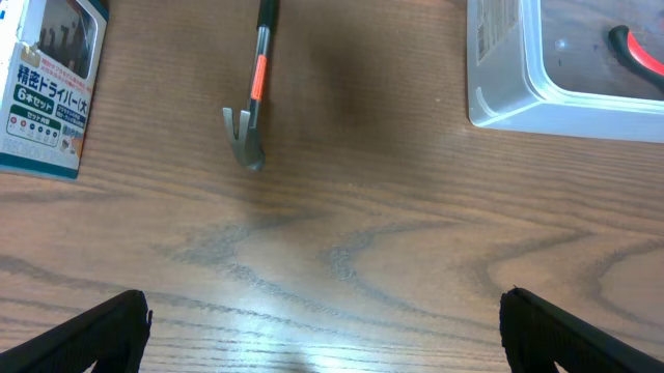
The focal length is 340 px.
Which direction word would mislead someone about where the black rounded tool handle at <635, 58> is relative to the long orange-red sticker at <259, 78>, right or left?

left

Taking x as the pixel column, increasing rightward, which object would argmax over x return: the black rounded tool handle at <635, 58> or the long orange-red sticker at <259, 78>?

the black rounded tool handle

